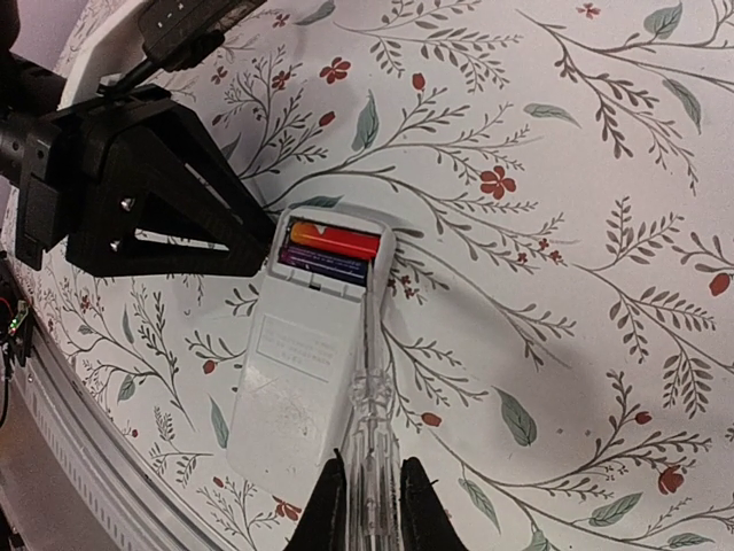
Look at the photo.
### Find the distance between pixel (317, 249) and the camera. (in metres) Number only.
0.164

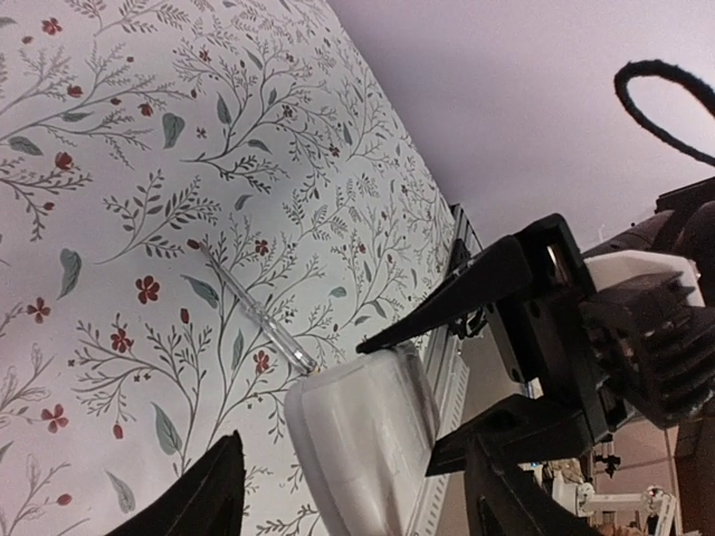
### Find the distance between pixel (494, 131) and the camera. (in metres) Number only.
0.642

